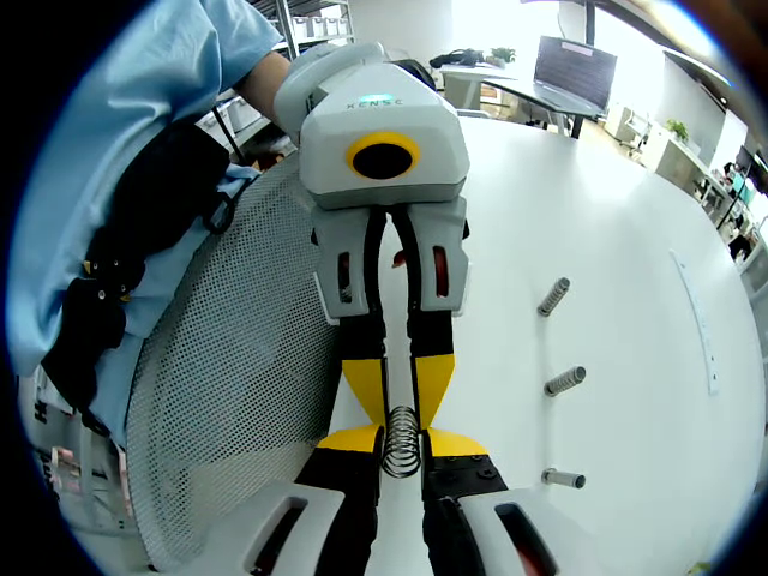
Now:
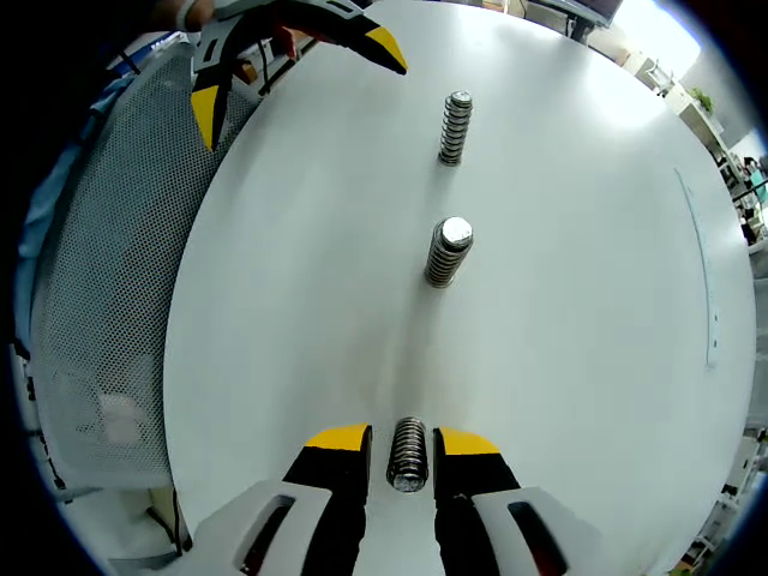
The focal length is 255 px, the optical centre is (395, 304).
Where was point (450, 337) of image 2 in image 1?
[557, 421]
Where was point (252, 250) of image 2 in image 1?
hidden
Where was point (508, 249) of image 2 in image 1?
[579, 364]
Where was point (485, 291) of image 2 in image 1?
[571, 391]
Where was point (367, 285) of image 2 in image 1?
[512, 398]
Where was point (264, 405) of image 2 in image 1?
hidden
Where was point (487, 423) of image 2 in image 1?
[579, 463]
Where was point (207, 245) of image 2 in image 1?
hidden
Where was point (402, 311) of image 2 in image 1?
[532, 411]
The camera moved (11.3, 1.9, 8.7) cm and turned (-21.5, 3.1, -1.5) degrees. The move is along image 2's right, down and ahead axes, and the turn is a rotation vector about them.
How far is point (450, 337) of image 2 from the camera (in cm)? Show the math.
Match in image 1: (557, 421)
Lens distortion: too large to triangulate
Depth ≈ 14.2 cm
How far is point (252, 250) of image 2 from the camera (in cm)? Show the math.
Match in image 1: hidden, so can't triangulate
Depth ≈ 15.6 cm
